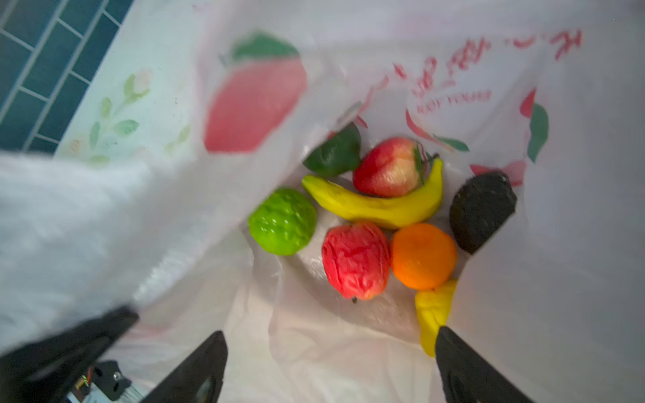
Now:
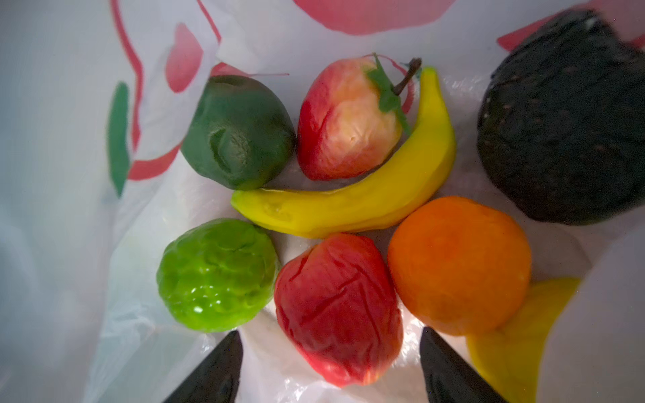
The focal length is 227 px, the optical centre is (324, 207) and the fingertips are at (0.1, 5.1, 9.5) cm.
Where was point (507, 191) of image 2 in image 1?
[455, 232]
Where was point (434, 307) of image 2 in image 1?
[409, 269]
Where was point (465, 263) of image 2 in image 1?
[429, 253]
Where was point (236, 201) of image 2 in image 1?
[307, 181]
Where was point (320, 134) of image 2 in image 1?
[381, 167]
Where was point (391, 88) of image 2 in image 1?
[421, 161]
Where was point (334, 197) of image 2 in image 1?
[372, 201]
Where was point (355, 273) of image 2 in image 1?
[378, 241]
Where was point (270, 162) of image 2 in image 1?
[346, 168]
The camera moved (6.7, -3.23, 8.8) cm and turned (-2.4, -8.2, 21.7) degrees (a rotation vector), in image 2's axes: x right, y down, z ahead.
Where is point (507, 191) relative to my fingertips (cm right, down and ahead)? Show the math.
Match in image 1: (455, 232)
Lens distortion: small, but non-square pixels can throw off triangulation
Estimated depth ≈ 10.3 cm
Right of the camera = (x - centre x) × depth / focal length = (507 - 324) × 10.3 / 227 = 8.3 cm
Down from the camera = (y - centre y) × depth / focal length = (191 - 207) × 10.3 / 227 = -0.7 cm
From the fingertips = (right, down, depth) - fingertips = (8.3, -0.7, 10.3) - (0.1, 5.1, 9.5) = (8.2, -5.8, 0.8) cm
Between the fingers? no
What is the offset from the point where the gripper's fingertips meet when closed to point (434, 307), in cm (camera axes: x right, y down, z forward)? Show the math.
Match in image 1: (409, 269)
Lens distortion: small
Corrected for the turn = (409, 269) rotated by (2.4, 8.2, -21.7) degrees = (464, 219)
Disparity in y = 219 - 307 = -88 px
Pixels from centre = 219 - 207 = 12 px
Depth = (focal length × move down - pixels from centre × move ahead) / disparity = (227 × (-3.23) - 12 × 8.8) / (-88) = (-733.21 - 105.6) / (-88) = -838.81 / (-88) = 9.5 cm
Right of the camera ≈ 4.6 cm
Down from the camera ≈ 3.9 cm
From the fingertips = (right, down, depth) - fingertips = (4.6, 3.9, 9.5) - (0.1, 5.1, 9.5) = (4.5, -1.2, 0.0) cm
Between the fingers? maybe
